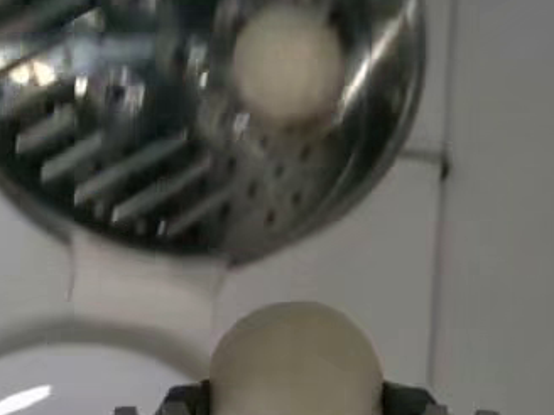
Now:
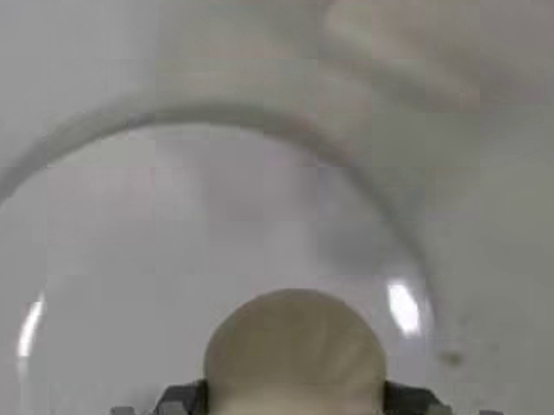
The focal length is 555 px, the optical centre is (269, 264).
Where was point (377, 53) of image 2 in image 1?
[148, 294]
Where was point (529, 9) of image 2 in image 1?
hidden
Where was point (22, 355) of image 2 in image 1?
out of view
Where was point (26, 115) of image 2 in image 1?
out of view
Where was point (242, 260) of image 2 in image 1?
out of view
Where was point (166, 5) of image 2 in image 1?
out of view
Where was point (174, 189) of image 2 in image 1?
out of view
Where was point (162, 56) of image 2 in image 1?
out of view
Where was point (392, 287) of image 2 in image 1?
out of view
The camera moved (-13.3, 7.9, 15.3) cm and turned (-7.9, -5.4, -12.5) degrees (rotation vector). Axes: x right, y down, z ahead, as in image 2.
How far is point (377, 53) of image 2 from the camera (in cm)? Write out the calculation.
Match in image 1: (148, 294)
Lens distortion: small
With the camera's turn undone = (148, 294) rotated by (7.9, 5.4, 12.5) degrees = (206, 197)
Parallax in x = 206 - 377 = -171 px
Pixels from centre = 206 - 269 = -63 px
Depth = (focal length * move right - pixels from centre * move ahead) / parallax = (555 * (-13.3) - (-63) * 15.3) / (-171) = (-7381.5 - (-963.9)) / (-171) = -6417.6 / (-171) = 37.5 cm
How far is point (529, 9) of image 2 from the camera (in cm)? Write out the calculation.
Match in image 1: hidden, so can't triangulate
Estimated depth ~ 39.4 cm
